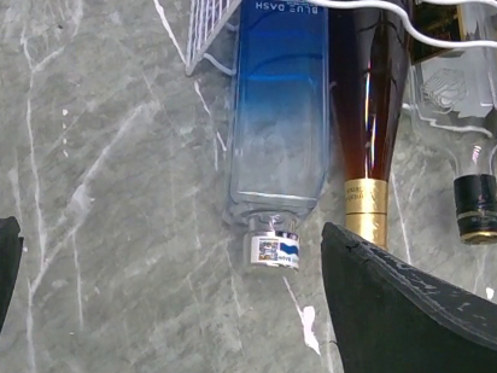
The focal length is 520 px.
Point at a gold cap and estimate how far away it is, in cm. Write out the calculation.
Location: (363, 190)
Opposite edges: (346, 213), (386, 213)
Apparent size = 386 - 346 = 40 px
Real size ≈ 2.7 cm
Distance from the camera = focal length × real size / apparent size = 520 × 2.7 / 40 = 35.1 cm
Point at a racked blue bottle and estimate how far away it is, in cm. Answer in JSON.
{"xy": [282, 115], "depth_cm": 32.3}
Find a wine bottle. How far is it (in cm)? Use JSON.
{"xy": [370, 63], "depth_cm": 38.3}
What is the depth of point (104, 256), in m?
0.33
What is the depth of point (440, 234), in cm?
43.0
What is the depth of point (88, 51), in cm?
37.2
